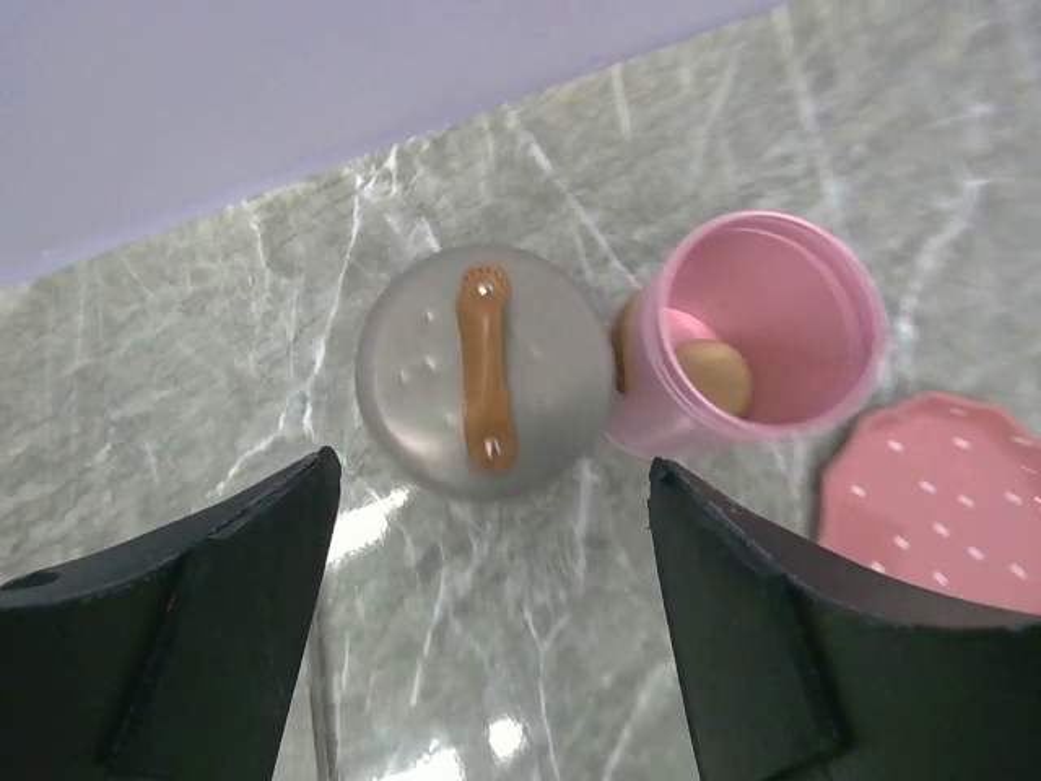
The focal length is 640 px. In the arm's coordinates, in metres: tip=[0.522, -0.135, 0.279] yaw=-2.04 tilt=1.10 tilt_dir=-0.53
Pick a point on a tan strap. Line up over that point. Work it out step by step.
Tan strap: pixel (482, 300)
Spot straight below the gripper: (471, 495)
Gap right in the picture ≈ 0.001 m
Gap up in the picture ≈ 0.076 m
Picture right, in the arm's axes = (cos(yaw), sin(yaw)) = (cos(-2.04), sin(-2.04)) = (-0.452, -0.892)
Picture up, in the arm's axes = (-sin(yaw), cos(yaw)) = (0.892, -0.452)
Move = gap right × picture right + gap up × picture up = 0.001 × (-0.452, -0.892) + 0.076 × (0.892, -0.452) = (0.067, -0.035) m
Goal = tip + move = (0.522, -0.135) + (0.067, -0.035) = (0.589, -0.170) m
Length of the move = √(0.067² + (-0.035)²) = 0.076 m
Lined up already (within 0.02 m)? 0.076 ≥ 0.02, so no
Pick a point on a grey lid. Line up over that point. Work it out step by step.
Grey lid: pixel (558, 366)
Spot straight below the gripper: (471, 495)
Gap right in the picture ≈ 0.033 m
Gap up in the picture ≈ 0.052 m
Picture right, in the arm's axes = (cos(yaw), sin(yaw)) = (cos(-2.04), sin(-2.04)) = (-0.452, -0.892)
Picture up, in the arm's axes = (-sin(yaw), cos(yaw)) = (0.892, -0.452)
Move = gap right × picture right + gap up × picture up = 0.033 × (-0.452, -0.892) + 0.052 × (0.892, -0.452) = (0.031, -0.053) m
Goal = tip + move = (0.522, -0.135) + (0.031, -0.053) = (0.553, -0.188) m
Length of the move = √(0.031² + (-0.053)²) = 0.061 m
Lined up already (within 0.02 m)? 0.061 ≥ 0.02, so no
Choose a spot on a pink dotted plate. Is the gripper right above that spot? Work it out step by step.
Pink dotted plate: pixel (931, 495)
Spot straight below the gripper: (471, 495)
Gap right in the picture ≈ 0.323 m
Gap up in the picture ≈ 0.015 m
Picture right, in the arm's axes = (cos(yaw), sin(yaw)) = (cos(-2.04), sin(-2.04)) = (-0.452, -0.892)
Picture up, in the arm's axes = (-sin(yaw), cos(yaw)) = (0.892, -0.452)
Move = gap right × picture right + gap up × picture up = 0.323 × (-0.452, -0.892) + 0.015 × (0.892, -0.452) = (-0.133, -0.295) m
Goal = tip + move = (0.522, -0.135) + (-0.133, -0.295) = (0.389, -0.430) m
Length of the move = √((-0.133)² + (-0.295)²) = 0.324 m
Lined up (within 0.02 m)? 0.324 ≥ 0.02, so no
